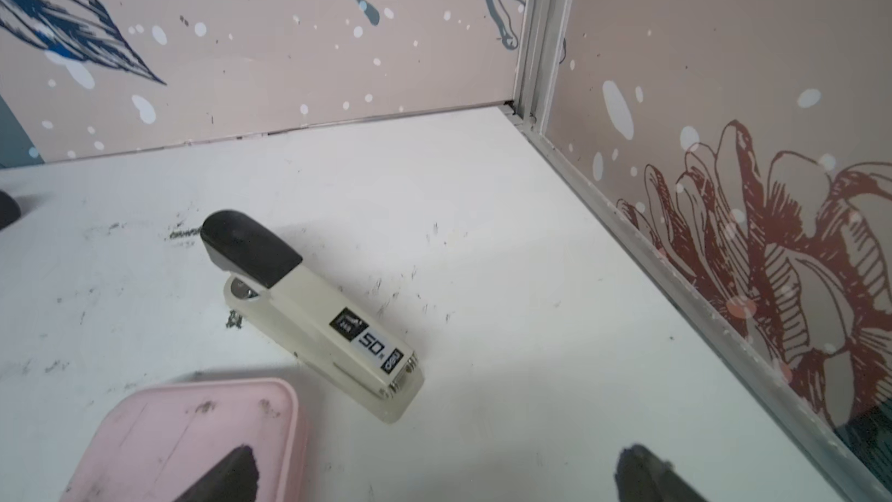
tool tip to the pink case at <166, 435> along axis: 51 mm
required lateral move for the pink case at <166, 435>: left
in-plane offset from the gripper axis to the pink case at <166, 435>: left 119 mm; down 53 mm
